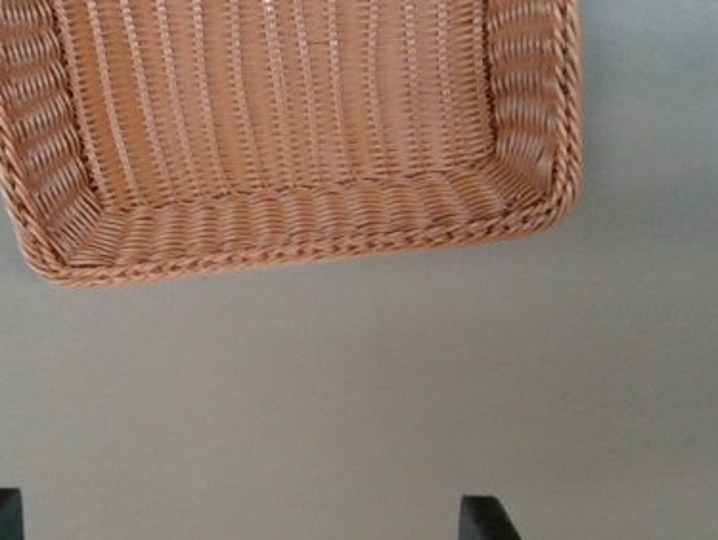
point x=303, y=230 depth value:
0.47 meters
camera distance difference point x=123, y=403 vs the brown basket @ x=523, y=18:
0.09 meters
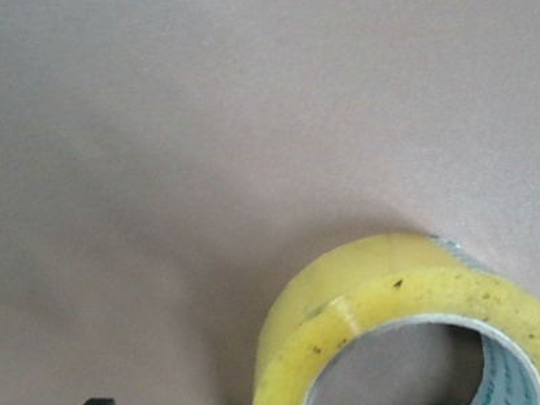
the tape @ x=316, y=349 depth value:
0.15 meters
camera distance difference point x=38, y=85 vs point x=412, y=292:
0.05 meters
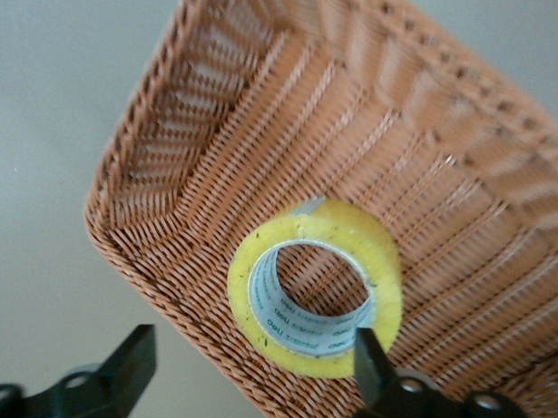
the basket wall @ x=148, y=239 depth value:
0.28 meters
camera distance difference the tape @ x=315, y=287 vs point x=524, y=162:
0.10 meters
